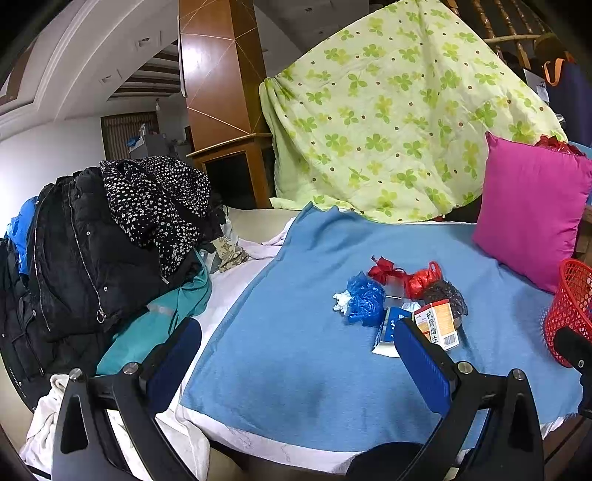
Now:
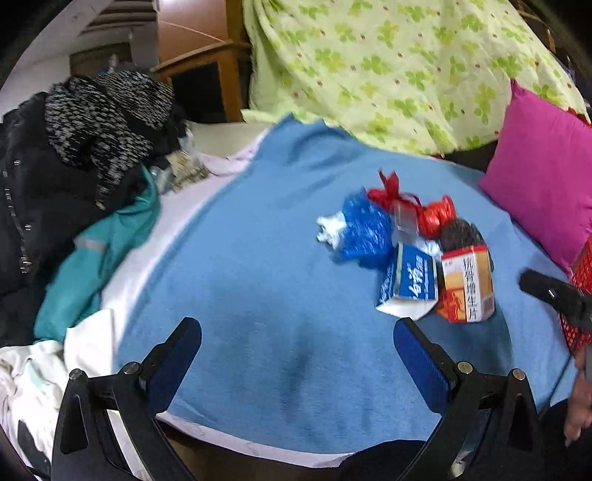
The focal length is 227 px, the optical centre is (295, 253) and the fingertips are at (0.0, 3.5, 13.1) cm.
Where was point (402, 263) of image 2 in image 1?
[387, 320]
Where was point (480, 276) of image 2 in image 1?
[440, 321]
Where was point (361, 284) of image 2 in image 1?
[362, 337]
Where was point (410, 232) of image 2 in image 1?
[399, 297]
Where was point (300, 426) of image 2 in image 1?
[320, 429]
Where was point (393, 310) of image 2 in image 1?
[382, 351]
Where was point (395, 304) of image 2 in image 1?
[383, 347]
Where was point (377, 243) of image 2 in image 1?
[371, 309]
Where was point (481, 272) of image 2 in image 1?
[441, 319]
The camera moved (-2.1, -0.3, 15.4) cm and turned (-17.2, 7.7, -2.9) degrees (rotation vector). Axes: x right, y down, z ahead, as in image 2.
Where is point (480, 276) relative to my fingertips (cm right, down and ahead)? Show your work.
In image 1: (440, 321)
Lens distortion: too large to triangulate
Depth ≈ 18.4 cm
Right of the camera ≈ 20.0 cm
Down from the camera ≈ 2.4 cm
From the fingertips = (right, down, depth) − fingertips = (20.0, 2.4, 18.4) − (0.0, 3.5, 13.1) = (20.0, -1.1, 5.3) cm
Between the fingers? no
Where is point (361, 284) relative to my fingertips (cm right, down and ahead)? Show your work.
In image 1: (362, 337)
Lens distortion: too large to triangulate
Depth ≈ 28.9 cm
Right of the camera ≈ 8.7 cm
Down from the camera ≈ 4.1 cm
From the fingertips = (right, down, depth) − fingertips = (8.7, 4.1, 28.9) − (0.0, 3.5, 13.1) = (8.7, 0.6, 15.8) cm
Between the fingers? no
